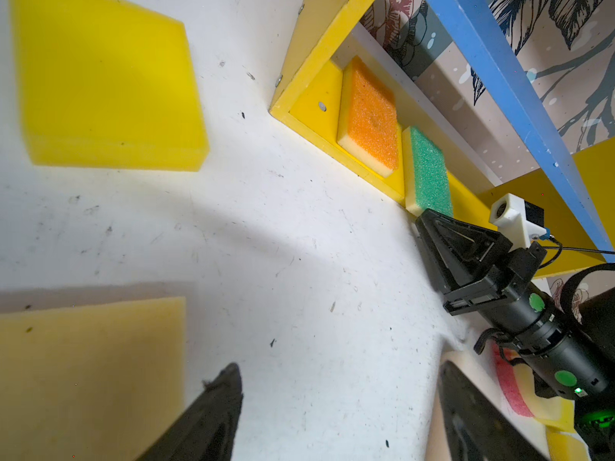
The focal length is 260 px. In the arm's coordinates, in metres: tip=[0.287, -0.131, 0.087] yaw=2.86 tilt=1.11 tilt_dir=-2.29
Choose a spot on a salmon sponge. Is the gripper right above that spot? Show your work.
Salmon sponge: pixel (367, 122)
Going straight down, the gripper lands at: (246, 373)
Gap right in the image ≈ 0.076 m
Gap up in the image ≈ 0.206 m
Image right, in the arm's axes = (cos(yaw), sin(yaw)) = (cos(2.86), sin(2.86)) = (-0.961, 0.278)
Image up, in the arm's axes = (-sin(yaw), cos(yaw)) = (-0.278, -0.961)
Move = gap right × image right + gap up × image up = 0.076 × (-0.961, 0.278) + 0.206 × (-0.278, -0.961) = (-0.130, -0.177) m
Goal = tip + move = (0.287, -0.131) + (-0.130, -0.177) = (0.157, -0.308) m
Length of the move = √((-0.130)² + (-0.177)²) = 0.220 m
Lined up (within 0.02 m)? 0.220 ≥ 0.02, so no
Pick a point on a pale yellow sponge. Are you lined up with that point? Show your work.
Pale yellow sponge: pixel (111, 111)
Going straight down, the gripper lands at: (246, 373)
Gap right in the image ≈ -0.094 m
Gap up in the image ≈ 0.103 m
Image right, in the arm's axes = (cos(yaw), sin(yaw)) = (cos(2.86), sin(2.86)) = (-0.961, 0.278)
Image up, in the arm's axes = (-sin(yaw), cos(yaw)) = (-0.278, -0.961)
Move = gap right × image right + gap up × image up = -0.094 × (-0.961, 0.278) + 0.103 × (-0.278, -0.961) = (0.062, -0.125) m
Goal = tip + move = (0.287, -0.131) + (0.062, -0.125) = (0.349, -0.256) m
Length of the move = √(0.062² + (-0.125)²) = 0.140 m
Lined up (within 0.02 m)? 0.140 ≥ 0.02, so no
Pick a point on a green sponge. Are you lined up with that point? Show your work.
Green sponge: pixel (423, 164)
Going straight down, the gripper lands at: (246, 373)
Gap right in the image ≈ 0.175 m
Gap up in the image ≈ 0.210 m
Image right, in the arm's axes = (cos(yaw), sin(yaw)) = (cos(2.86), sin(2.86)) = (-0.961, 0.278)
Image up, in the arm's axes = (-sin(yaw), cos(yaw)) = (-0.278, -0.961)
Move = gap right × image right + gap up × image up = 0.175 × (-0.961, 0.278) + 0.210 × (-0.278, -0.961) = (-0.227, -0.153) m
Goal = tip + move = (0.287, -0.131) + (-0.227, -0.153) = (0.060, -0.284) m
Length of the move = √((-0.227)² + (-0.153)²) = 0.274 m
Lined up (within 0.02 m)? 0.274 ≥ 0.02, so no
